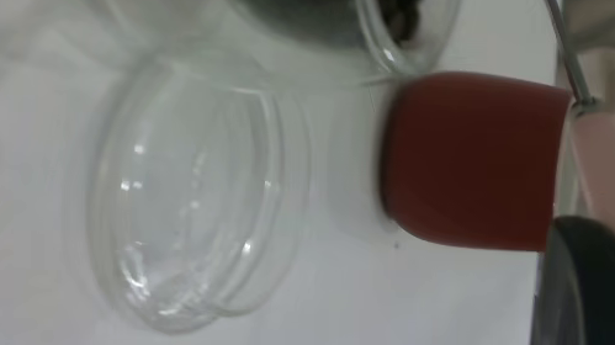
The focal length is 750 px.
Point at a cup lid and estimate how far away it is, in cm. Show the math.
Position in the image: (196, 208)
Opposite edges: (159, 331), (242, 57)
Size in pixels = sqrt((242 - 159)^2 + (331 - 57)^2) = 286 px
True size ≈ 9.3 cm
Depth = focal length * true size / size in pixels = 750 * 9.3 / 286 = 24.4 cm
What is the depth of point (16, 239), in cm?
18.5
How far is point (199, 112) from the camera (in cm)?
24.4
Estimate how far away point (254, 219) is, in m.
0.285
